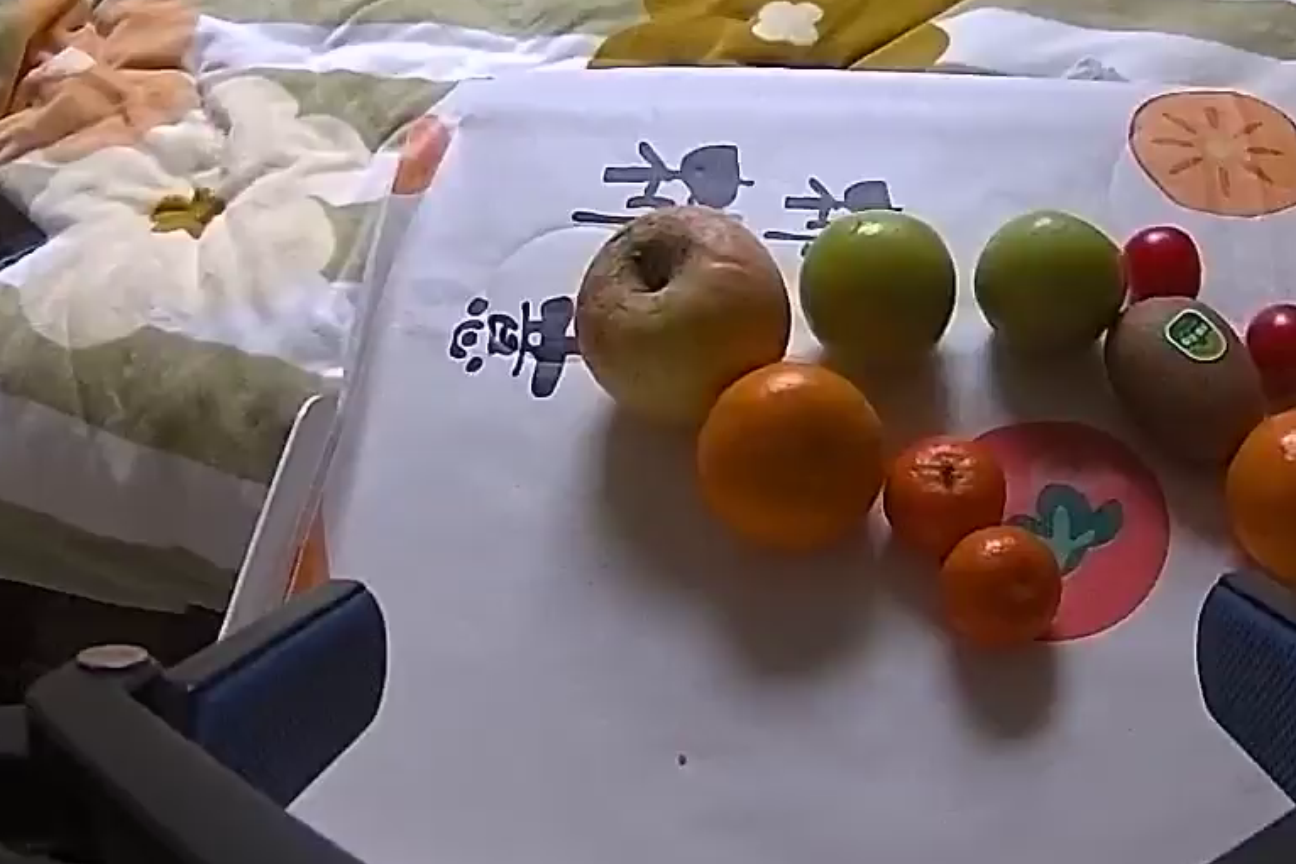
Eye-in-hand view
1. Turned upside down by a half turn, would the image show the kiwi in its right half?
no
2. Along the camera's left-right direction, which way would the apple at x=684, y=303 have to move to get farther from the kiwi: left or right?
left
